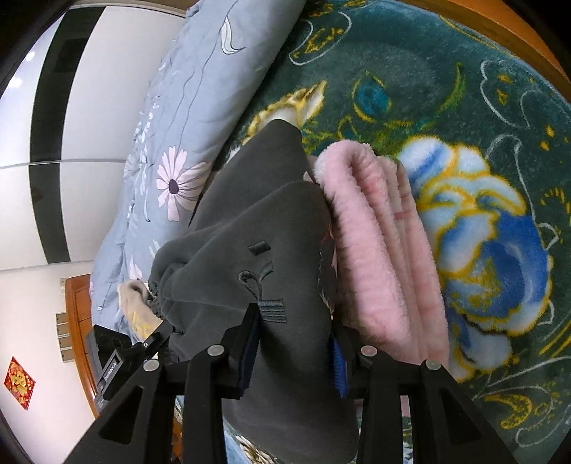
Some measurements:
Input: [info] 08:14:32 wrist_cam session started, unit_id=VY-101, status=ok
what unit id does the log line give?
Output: VY-101
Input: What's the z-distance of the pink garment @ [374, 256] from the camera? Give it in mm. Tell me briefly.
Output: About 89 mm from the camera.
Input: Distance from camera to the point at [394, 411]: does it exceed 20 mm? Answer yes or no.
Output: yes
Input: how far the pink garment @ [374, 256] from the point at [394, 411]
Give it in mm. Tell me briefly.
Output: About 63 mm apart.
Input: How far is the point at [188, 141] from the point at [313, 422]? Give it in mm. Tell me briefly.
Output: About 356 mm apart.
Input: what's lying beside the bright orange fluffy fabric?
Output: the fluffy fabric is pink, not orange; dark cloth is beside it
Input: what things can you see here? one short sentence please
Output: there's some dark cloth, a fluffy bundle of fabric, patterned bedding and black gripper fingers.
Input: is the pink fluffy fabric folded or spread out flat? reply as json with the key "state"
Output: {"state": "folded"}
